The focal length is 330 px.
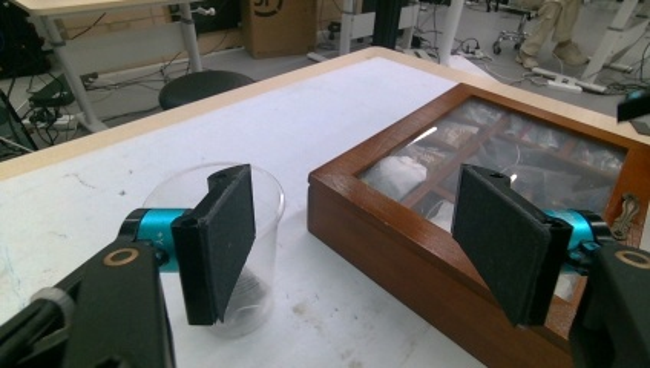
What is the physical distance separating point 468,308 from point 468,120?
217mm

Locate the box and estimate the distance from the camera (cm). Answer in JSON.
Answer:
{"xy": [397, 230], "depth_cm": 20.7}

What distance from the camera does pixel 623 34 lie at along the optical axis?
259.7 centimetres

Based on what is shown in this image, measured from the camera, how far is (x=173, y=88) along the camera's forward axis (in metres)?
1.030

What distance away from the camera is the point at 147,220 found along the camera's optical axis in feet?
0.261

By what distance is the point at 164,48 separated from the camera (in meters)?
1.725

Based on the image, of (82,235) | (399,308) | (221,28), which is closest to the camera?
(399,308)

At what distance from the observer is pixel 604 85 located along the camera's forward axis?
8.319 feet

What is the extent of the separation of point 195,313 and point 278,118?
1.239 ft

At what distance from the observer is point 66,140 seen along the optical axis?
5.015 ft

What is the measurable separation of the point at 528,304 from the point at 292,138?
0.345m

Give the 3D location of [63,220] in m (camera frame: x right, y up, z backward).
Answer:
(-0.221, -0.032, -0.280)

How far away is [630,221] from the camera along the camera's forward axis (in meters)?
0.232

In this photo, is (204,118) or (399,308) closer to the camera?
(399,308)

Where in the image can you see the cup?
[264,230]

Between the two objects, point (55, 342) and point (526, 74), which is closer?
point (55, 342)

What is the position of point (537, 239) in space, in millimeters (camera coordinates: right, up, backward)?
(45, -12, -70)

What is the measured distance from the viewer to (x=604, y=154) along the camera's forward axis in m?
0.303

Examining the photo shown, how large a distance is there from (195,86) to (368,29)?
170.4cm
